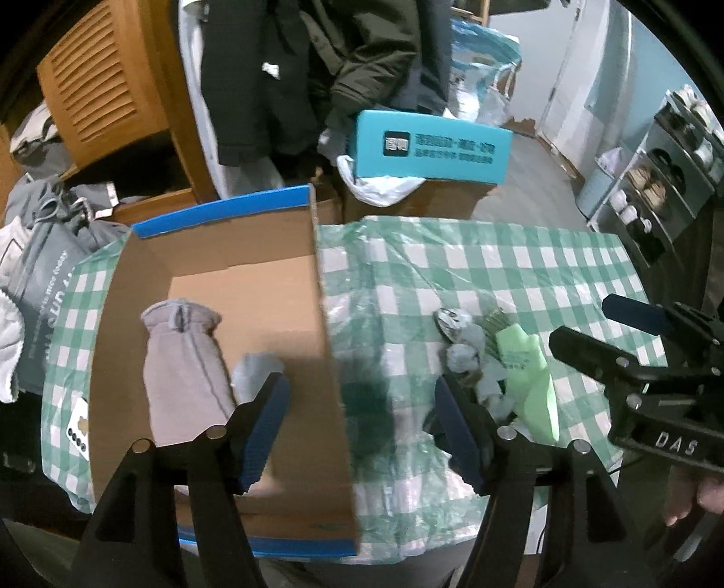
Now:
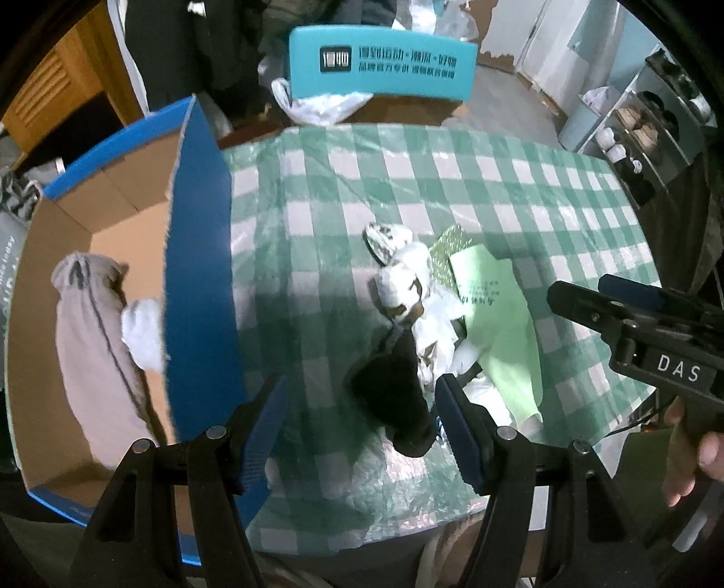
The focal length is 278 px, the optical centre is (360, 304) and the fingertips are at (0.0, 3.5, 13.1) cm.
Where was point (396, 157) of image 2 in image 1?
[454, 248]
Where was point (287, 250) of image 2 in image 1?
[378, 325]
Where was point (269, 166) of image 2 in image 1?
[357, 250]
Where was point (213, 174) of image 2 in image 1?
[316, 251]
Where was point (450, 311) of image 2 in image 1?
[496, 375]
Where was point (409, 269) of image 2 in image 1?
[472, 345]
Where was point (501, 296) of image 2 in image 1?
[530, 363]
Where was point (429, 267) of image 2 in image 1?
[484, 343]
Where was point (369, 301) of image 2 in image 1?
[440, 367]
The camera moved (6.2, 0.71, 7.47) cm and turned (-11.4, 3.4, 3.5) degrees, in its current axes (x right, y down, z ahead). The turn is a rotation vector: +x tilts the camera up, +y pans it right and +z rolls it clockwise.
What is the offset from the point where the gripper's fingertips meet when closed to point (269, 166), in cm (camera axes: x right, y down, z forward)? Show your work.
In image 1: (357, 250)
Lens distortion: too large to triangulate
Depth by eye: about 24.8 cm
Right of the camera: about -9.3 cm
Down from the camera: about -14.1 cm
From the fingertips = (right, down, depth) - fingertips = (-9.3, -14.1, 24.8) - (0.0, 3.5, 13.1) = (-9.3, -17.6, 11.7) cm
Would closing now pinch that exact spot? no
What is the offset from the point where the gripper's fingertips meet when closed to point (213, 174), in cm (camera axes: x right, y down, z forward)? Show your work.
In image 1: (316, 251)
Lens distortion: too large to triangulate
Depth by eye: about 19.4 cm
Right of the camera: about -12.5 cm
Down from the camera: about -11.1 cm
From the fingertips = (right, down, depth) - fingertips = (-12.5, -11.1, 19.4) - (0.0, 3.5, 13.1) = (-12.5, -14.6, 6.3) cm
Would closing now pinch that exact spot? no
